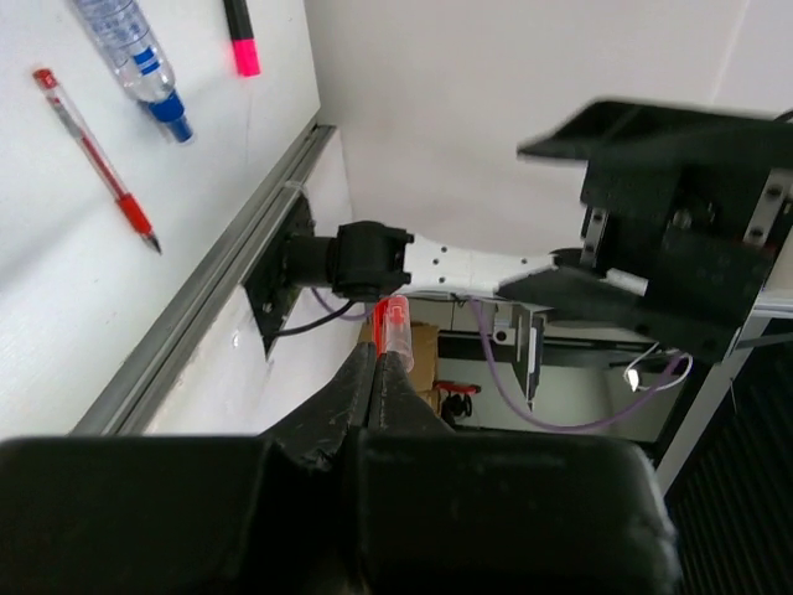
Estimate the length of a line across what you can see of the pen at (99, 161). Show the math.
Physical size ~ 13.4 cm
Opposite edges: (38, 70), (160, 252)
Apparent size = sqrt((160 - 38)**2 + (252 - 70)**2) = 219 px
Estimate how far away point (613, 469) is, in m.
0.03
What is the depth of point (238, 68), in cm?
46.5
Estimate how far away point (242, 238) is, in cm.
51.1
